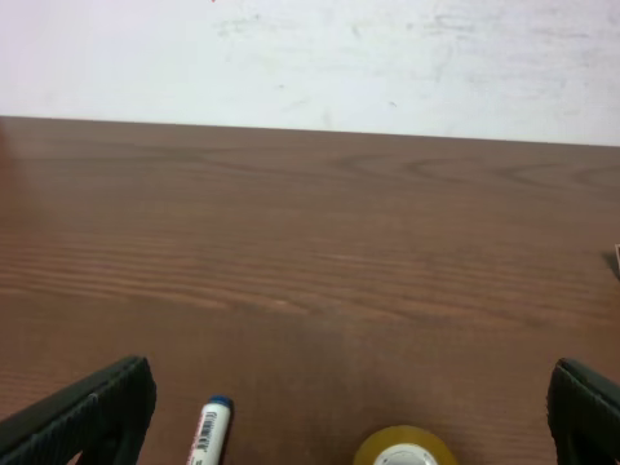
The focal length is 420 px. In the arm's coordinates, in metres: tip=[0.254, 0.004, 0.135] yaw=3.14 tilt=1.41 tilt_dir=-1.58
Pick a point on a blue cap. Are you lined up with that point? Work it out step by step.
Blue cap: pixel (218, 399)
Spot straight below the gripper: below the picture
Gap right in the picture ≈ -0.067 m
Gap up in the picture ≈ 0.082 m
Picture right, in the arm's axes = (cos(yaw), sin(yaw)) = (cos(3.14), sin(3.14)) = (-1.000, 0.002)
Picture up, in the arm's axes = (-sin(yaw), cos(yaw)) = (-0.002, -1.000)
Move = gap right × picture right + gap up × picture up = -0.067 × (-1.000, 0.002) + 0.082 × (-0.002, -1.000) = (0.067, -0.082) m
Target = tip + move = (0.254, 0.004) + (0.067, -0.082) = (0.321, -0.078) m
Length of the move = √(0.067² + (-0.082)²) = 0.106 m
Lined up (within 0.02 m)? 0.106 ≥ 0.02, so no
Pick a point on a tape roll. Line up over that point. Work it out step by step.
Tape roll: pixel (402, 444)
Spot straight below the gripper: below the picture
Gap right in the picture ≈ 0.034 m
Gap up in the picture ≈ 0.054 m
Picture right, in the arm's axes = (cos(yaw), sin(yaw)) = (cos(3.14), sin(3.14)) = (-1.000, 0.002)
Picture up, in the arm's axes = (-sin(yaw), cos(yaw)) = (-0.002, -1.000)
Move = gap right × picture right + gap up × picture up = 0.034 × (-1.000, 0.002) + 0.054 × (-0.002, -1.000) = (-0.034, -0.054) m
Target = tip + move = (0.254, 0.004) + (-0.034, -0.054) = (0.220, -0.050) m
Length of the move = √((-0.034)² + (-0.054)²) = 0.064 m
Lined up to begin with (within 0.02 m)? 0.064 ≥ 0.02, so no
